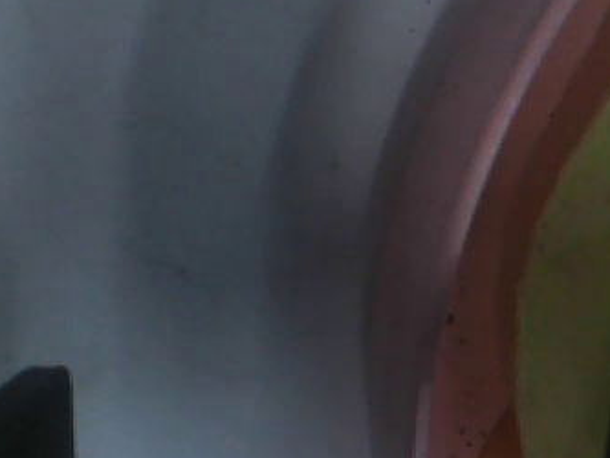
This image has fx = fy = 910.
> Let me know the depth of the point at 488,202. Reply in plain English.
Looks like 16.2 centimeters.
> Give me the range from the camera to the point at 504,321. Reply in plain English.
Looks like 16.8 centimeters.
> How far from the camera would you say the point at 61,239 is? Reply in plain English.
13.7 centimeters.
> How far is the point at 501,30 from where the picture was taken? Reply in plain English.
Maybe 13.7 centimeters.
